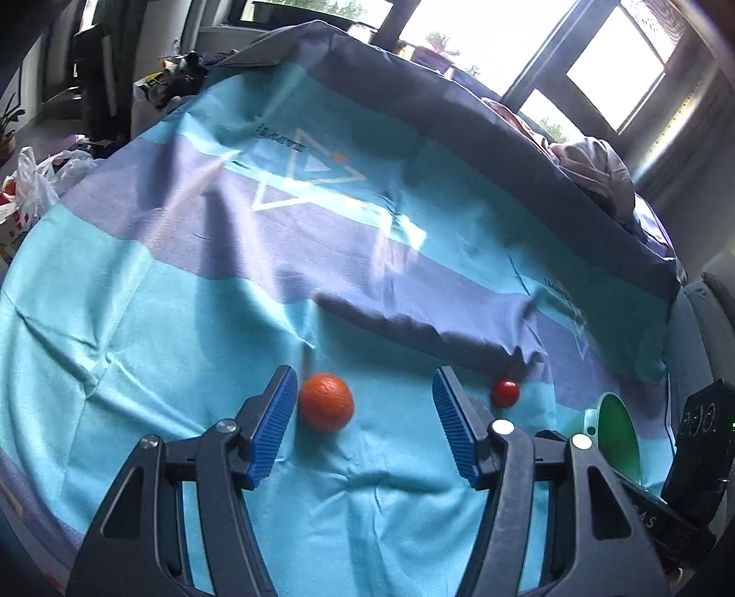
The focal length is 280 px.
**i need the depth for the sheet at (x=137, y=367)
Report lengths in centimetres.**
15.0

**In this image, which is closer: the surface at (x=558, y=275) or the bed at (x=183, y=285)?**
bed at (x=183, y=285)

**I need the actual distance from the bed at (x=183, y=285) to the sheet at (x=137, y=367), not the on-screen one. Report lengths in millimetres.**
82

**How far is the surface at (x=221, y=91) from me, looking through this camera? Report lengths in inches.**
11.9

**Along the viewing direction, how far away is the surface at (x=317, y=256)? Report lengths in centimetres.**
28.4

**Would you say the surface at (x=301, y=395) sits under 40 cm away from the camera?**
yes

